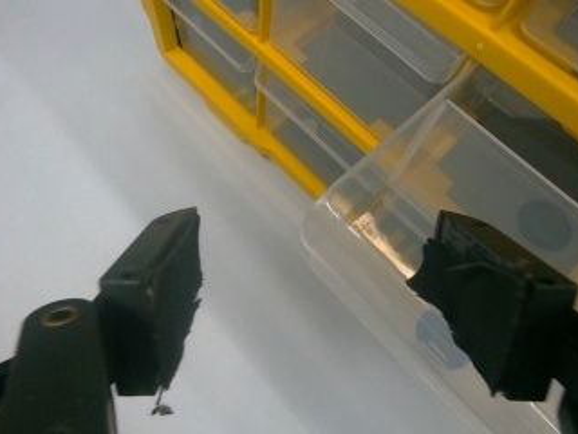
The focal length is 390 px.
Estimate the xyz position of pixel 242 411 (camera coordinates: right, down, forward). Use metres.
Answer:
(-0.034, 0.141, 0.283)

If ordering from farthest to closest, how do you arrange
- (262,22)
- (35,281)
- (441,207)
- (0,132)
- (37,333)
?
(0,132)
(35,281)
(262,22)
(441,207)
(37,333)

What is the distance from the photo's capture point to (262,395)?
0.288 meters

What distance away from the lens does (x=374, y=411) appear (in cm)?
29.1

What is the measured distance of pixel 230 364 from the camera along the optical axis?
0.295 m

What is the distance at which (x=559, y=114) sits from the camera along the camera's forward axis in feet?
0.466

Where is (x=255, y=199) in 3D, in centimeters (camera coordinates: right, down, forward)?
(-3.0, -1.5, 34.6)

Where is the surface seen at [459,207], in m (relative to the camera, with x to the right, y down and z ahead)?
(0.090, -0.005, 0.211)

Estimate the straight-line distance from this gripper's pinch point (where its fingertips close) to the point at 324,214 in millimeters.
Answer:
17

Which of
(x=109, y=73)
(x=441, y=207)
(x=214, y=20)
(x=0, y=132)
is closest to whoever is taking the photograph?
(x=441, y=207)

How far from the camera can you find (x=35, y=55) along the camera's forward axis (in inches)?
15.19

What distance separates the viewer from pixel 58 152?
13.68 inches

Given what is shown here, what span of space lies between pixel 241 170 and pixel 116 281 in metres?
0.295

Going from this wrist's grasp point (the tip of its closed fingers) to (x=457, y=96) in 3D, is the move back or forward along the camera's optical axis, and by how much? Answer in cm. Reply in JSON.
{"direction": "forward", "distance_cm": 5.9}

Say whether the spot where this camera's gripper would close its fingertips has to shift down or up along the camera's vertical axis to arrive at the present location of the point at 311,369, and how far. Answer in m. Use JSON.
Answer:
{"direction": "down", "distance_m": 0.109}

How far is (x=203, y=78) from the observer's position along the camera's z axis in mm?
361

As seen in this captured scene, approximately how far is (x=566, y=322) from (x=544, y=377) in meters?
0.012

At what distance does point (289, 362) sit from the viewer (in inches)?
11.75

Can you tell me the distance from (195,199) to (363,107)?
0.577ft

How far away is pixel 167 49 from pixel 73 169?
0.141 m

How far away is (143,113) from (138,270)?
340 millimetres

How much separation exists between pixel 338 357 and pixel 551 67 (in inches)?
9.26

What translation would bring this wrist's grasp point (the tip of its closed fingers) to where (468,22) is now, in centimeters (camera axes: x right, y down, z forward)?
(6.1, -7.8, 3.3)

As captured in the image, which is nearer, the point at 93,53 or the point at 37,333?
the point at 37,333

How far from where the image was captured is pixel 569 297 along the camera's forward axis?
0.229ft

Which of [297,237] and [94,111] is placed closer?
[297,237]

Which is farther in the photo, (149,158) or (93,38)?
(93,38)
